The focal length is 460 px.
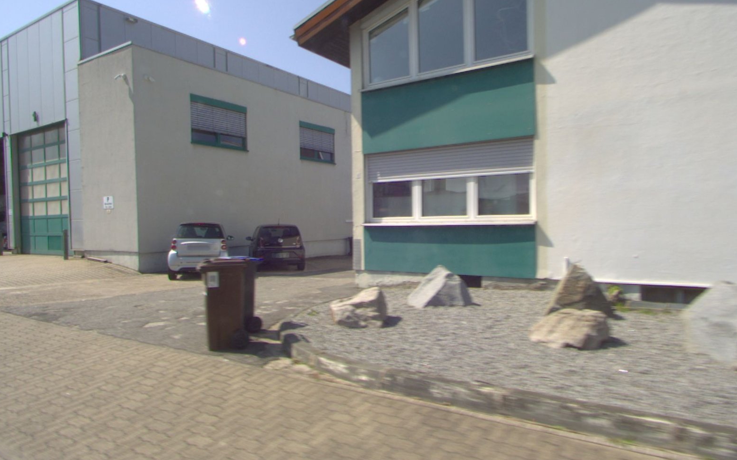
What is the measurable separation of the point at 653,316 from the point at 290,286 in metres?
7.44

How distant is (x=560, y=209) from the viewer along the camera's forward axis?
24.8 feet

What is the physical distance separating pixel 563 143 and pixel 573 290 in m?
3.10

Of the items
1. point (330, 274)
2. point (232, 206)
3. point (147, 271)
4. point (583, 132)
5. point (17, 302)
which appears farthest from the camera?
point (232, 206)

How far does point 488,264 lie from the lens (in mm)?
8234

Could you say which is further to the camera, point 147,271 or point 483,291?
point 147,271

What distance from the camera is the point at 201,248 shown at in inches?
504

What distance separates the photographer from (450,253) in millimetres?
8654

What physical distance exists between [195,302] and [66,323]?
7.03 feet

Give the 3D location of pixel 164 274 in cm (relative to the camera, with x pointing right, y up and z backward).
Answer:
(-598, -127, -1391)

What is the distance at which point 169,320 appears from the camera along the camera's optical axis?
683 centimetres

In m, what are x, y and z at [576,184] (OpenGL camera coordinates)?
(3.39, 0.71, -7.41)

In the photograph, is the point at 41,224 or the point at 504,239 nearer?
the point at 504,239

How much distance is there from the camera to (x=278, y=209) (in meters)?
19.4

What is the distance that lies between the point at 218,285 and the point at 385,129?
547 cm

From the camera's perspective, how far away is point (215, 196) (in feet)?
55.3

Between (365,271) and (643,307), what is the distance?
5204 mm

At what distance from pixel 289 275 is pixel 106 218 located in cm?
679

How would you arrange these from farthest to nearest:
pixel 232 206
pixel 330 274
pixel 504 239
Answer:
pixel 232 206 → pixel 330 274 → pixel 504 239

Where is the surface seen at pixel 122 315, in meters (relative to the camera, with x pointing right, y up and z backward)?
(-3.71, -1.24, -7.17)

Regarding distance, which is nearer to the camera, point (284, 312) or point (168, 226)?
point (284, 312)

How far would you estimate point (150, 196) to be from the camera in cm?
1483

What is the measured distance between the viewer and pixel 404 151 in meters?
9.32
